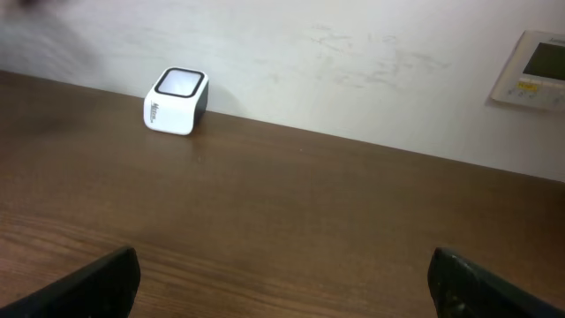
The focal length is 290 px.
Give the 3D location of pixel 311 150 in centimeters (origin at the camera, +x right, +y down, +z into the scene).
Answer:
(6.0, -1.4, 55.1)

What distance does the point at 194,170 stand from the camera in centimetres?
43.1

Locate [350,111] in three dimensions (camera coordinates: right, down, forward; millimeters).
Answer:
(147, -96, 599)

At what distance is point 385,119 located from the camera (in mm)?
601

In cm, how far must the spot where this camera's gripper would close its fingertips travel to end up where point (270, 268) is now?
22.0

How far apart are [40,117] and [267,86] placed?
414 mm

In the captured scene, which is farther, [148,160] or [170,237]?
[148,160]

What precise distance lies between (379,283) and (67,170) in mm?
418

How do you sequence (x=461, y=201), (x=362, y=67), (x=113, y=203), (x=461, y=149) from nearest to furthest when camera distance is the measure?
(x=113, y=203), (x=461, y=201), (x=362, y=67), (x=461, y=149)

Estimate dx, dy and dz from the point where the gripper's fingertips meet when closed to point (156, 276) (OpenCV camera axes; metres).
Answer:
(-0.117, 0.078, 0.175)

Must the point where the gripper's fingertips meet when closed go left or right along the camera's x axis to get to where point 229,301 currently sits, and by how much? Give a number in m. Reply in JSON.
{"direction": "left", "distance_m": 0.046}

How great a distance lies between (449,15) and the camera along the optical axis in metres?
0.50

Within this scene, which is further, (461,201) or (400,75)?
(400,75)

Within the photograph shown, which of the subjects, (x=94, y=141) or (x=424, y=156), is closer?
(x=94, y=141)

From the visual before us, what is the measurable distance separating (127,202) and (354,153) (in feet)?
1.33

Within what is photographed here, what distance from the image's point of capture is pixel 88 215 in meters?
0.32

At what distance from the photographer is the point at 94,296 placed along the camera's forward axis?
7.4 cm

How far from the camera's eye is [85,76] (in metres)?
0.64

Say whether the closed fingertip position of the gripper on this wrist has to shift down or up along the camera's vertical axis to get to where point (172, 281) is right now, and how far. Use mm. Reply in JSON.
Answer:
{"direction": "down", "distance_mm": 81}

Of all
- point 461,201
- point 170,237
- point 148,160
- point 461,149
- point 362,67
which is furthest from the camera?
point 461,149

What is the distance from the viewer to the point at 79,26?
1.929 ft

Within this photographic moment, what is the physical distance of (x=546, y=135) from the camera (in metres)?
0.58

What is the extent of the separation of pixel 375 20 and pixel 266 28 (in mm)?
201

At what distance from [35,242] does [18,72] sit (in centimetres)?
58.9

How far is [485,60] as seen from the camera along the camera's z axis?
529 mm

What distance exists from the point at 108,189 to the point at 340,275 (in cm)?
30.2

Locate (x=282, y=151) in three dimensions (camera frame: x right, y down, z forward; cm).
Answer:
(0.6, -1.2, 52.8)
